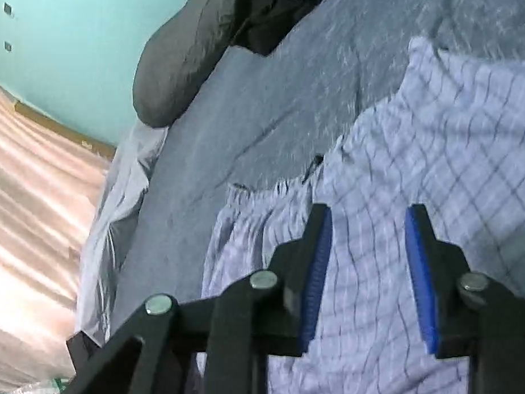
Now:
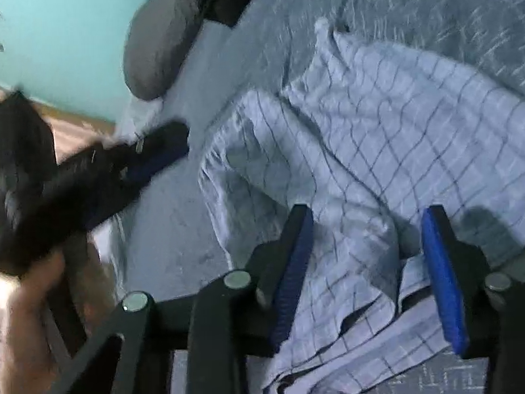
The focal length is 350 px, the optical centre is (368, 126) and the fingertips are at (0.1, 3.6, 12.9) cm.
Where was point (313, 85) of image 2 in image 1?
[416, 104]
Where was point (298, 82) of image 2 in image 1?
[394, 101]
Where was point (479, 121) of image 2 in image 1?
out of view
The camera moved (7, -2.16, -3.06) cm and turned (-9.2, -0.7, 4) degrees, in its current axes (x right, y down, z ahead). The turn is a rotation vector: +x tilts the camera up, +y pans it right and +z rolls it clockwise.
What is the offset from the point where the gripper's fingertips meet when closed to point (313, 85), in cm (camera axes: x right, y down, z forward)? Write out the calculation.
In image 1: (416, 104)
Lens distortion: small
Corrected for the turn = (416, 104) rotated by (9.2, 0.7, -4) degrees = (418, 43)
Parallax in x = 418 - 313 = 105 px
Pixels from centre = 418 - 368 = 50 px
Depth = (focal length * move right - pixels from centre * move ahead) / parallax = (350 * 7 - 50 * (-3.06)) / 105 = (2450 - (-153)) / 105 = 2603 / 105 = 24.8 cm
Right of the camera = (x - centre x) * depth / focal length = (313 - 368) * 24.8 / 350 = -3.9 cm
Down from the camera = (y - centre y) * depth / focal length = (85 - 126) * 24.8 / 350 = -2.9 cm
Offset = (right, down, depth) - fingertips = (-3.9, -2.9, 24.8) - (0.1, 3.6, 12.9) = (-4.0, -6.5, 11.9) cm
Between the fingers? no
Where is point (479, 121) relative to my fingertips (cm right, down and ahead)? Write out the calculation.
In image 1: out of view, so can't triangulate
Depth by eye ≈ 13.8 cm
Right of the camera = (x - centre x) * depth / focal length = (479 - 368) * 13.8 / 350 = 4.4 cm
Down from the camera = (y - centre y) * depth / focal length = (121 - 126) * 13.8 / 350 = -0.2 cm
Offset = (right, down, depth) - fingertips = (4.4, -0.2, 13.8) - (0.1, 3.6, 12.9) = (4.3, -3.8, 0.9) cm
Between the fingers? no
